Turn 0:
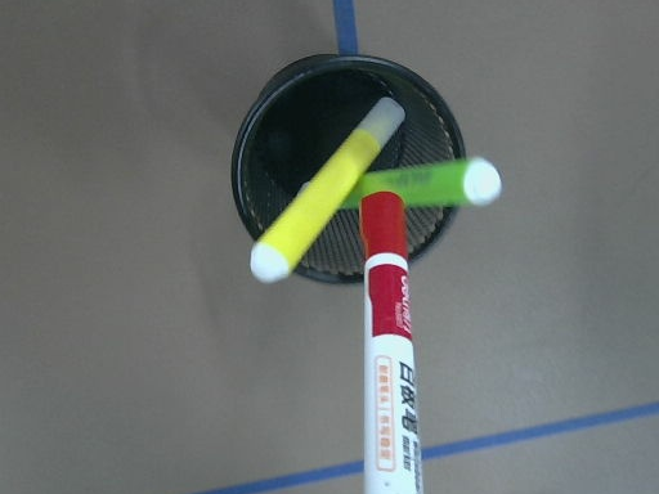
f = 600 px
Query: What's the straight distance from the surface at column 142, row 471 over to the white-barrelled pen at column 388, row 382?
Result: roughly 27.6 centimetres
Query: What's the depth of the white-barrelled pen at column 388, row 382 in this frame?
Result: roughly 17.9 centimetres
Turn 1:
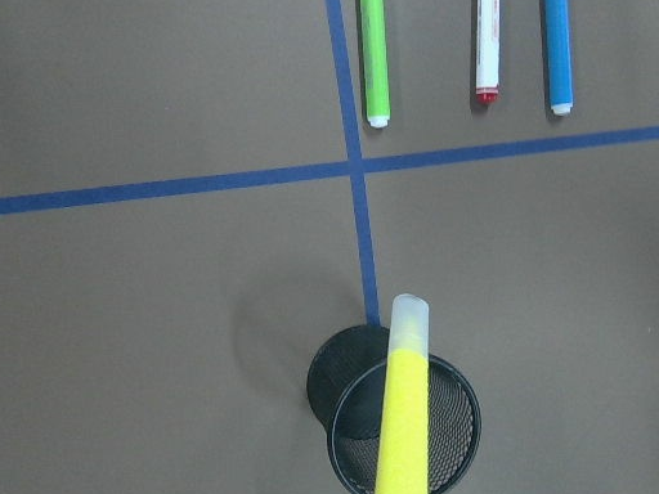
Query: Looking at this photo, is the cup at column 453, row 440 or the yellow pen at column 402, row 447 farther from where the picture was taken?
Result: the cup
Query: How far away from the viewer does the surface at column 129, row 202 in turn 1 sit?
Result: roughly 38.7 centimetres
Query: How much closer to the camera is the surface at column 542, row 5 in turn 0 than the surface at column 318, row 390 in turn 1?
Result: 8.6 centimetres
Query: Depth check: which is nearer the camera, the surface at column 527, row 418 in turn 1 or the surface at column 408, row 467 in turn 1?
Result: the surface at column 408, row 467 in turn 1
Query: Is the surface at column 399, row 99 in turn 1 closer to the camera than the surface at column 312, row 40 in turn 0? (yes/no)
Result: no
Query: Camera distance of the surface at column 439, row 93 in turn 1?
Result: roughly 42.3 centimetres
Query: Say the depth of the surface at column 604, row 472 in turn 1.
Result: roughly 47.2 centimetres
